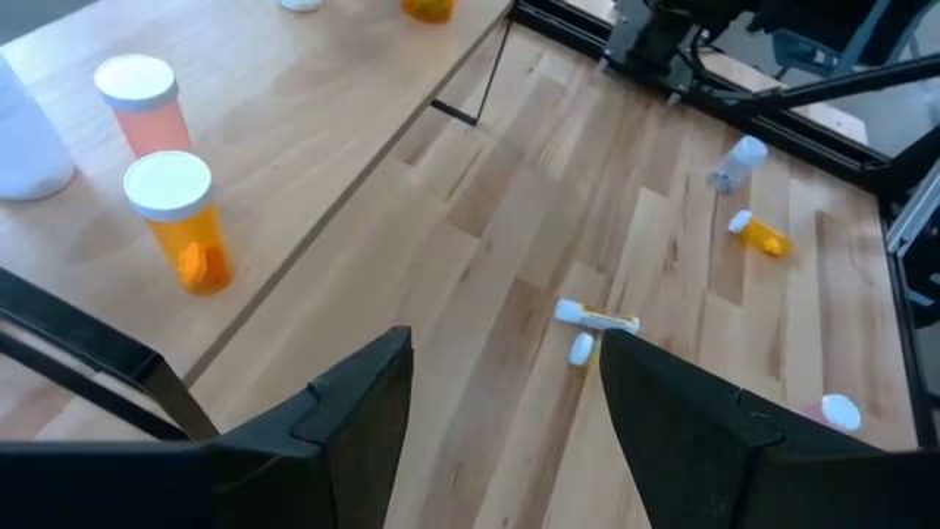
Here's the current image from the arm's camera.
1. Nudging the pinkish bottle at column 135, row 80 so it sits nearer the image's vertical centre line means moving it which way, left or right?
Right
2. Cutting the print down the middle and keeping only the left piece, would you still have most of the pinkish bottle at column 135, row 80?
Yes
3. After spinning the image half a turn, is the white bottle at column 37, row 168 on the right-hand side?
Yes
